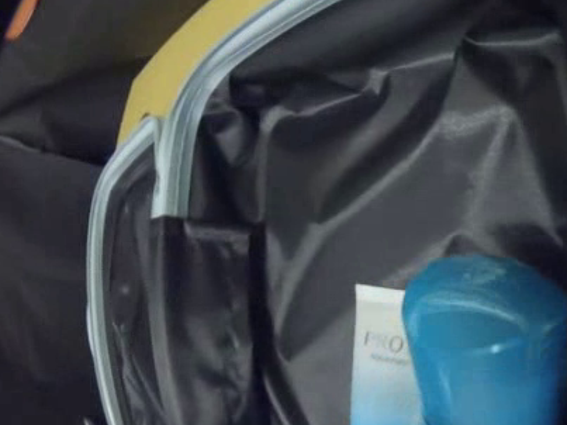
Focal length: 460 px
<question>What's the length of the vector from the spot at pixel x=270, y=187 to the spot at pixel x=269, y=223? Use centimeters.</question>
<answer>Best guess: 2.3 cm.</answer>
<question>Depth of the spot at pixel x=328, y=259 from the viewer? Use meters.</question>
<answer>The spot at pixel x=328, y=259 sits about 0.235 m away.</answer>
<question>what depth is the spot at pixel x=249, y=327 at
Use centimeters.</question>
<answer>Somewhere near 26.4 cm.</answer>
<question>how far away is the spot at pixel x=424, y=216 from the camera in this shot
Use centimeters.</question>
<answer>19.7 cm, roughly.</answer>
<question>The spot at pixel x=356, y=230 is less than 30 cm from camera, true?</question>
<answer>Yes</answer>
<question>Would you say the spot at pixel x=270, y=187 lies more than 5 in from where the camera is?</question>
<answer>Yes</answer>
